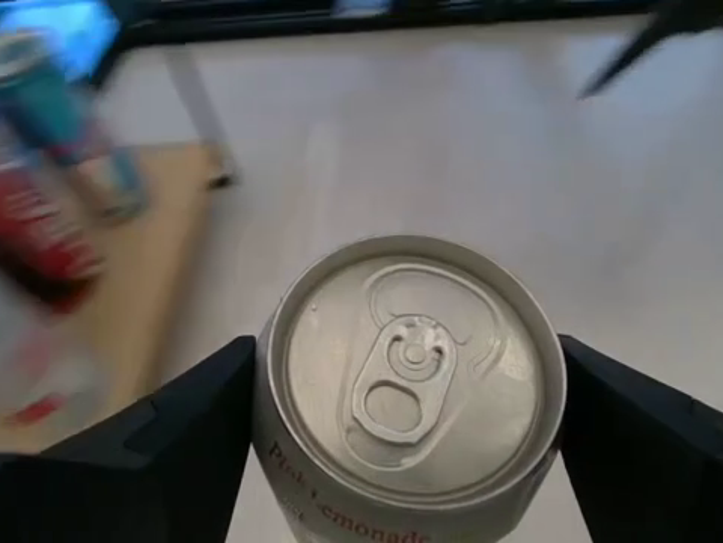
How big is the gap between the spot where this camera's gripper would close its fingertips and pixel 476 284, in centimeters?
2.8

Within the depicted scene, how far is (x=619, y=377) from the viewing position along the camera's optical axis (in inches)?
3.31

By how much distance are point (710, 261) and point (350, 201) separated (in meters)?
0.272

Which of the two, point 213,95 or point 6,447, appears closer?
point 6,447

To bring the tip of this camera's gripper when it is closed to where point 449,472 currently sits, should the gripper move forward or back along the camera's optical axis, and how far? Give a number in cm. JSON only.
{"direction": "back", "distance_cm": 2.8}

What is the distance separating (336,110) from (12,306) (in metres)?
0.351

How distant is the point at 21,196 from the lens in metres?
0.269

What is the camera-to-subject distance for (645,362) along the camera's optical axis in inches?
12.68

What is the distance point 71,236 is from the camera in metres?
0.312

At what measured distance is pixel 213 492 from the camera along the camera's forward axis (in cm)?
7.6

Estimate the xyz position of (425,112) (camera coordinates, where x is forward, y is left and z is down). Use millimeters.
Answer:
(478, -61, -154)

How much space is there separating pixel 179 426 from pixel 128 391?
0.870ft

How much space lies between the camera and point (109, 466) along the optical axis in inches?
2.01

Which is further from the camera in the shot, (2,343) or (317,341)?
(2,343)

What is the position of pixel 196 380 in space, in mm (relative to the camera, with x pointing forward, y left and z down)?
(80, 28, 18)

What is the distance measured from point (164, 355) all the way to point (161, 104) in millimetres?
311

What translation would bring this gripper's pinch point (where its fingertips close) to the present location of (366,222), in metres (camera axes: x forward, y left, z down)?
(0.299, 0.000, -0.061)

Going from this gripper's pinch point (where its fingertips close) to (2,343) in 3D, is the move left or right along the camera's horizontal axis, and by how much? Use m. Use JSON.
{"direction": "left", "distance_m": 0.171}

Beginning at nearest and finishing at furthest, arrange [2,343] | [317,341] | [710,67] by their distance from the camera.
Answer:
[317,341], [2,343], [710,67]

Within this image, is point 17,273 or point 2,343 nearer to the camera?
point 2,343

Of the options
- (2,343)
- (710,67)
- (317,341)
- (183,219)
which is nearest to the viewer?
(317,341)

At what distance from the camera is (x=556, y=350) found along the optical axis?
0.091 m

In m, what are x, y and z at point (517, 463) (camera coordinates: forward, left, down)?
(0.083, -0.026, 0.032)

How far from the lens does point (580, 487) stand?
0.273ft

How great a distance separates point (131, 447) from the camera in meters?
0.059

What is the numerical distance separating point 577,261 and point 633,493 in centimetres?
32.3

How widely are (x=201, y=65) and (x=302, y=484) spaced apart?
0.583m
